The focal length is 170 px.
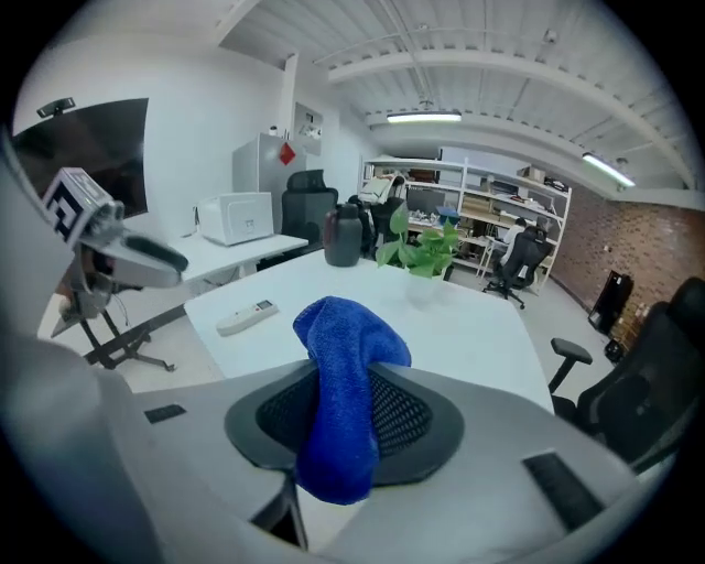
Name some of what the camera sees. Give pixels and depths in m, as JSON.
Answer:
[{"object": "cloth", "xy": [344, 376], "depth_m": 0.090}]

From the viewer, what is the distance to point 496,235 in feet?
6.92

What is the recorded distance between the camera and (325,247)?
58.0cm

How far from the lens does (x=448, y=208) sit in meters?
2.07

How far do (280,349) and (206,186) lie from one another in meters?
1.72

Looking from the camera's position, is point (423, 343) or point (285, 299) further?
point (285, 299)

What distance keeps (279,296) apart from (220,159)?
66.68 inches

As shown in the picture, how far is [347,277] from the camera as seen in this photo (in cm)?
53.0

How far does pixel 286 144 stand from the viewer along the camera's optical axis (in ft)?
3.70

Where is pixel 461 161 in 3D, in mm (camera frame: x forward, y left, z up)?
(3293, -2936, 3051)

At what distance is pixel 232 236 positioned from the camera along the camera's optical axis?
715 millimetres

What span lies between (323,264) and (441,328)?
436 mm

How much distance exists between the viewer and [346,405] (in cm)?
8.4

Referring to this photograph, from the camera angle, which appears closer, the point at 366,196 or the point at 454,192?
the point at 366,196

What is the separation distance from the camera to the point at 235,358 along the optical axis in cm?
23.1

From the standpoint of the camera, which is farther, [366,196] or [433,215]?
[433,215]

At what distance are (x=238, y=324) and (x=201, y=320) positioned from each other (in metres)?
0.12

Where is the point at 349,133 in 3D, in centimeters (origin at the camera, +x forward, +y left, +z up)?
(241.6, -3.1, 258.8)
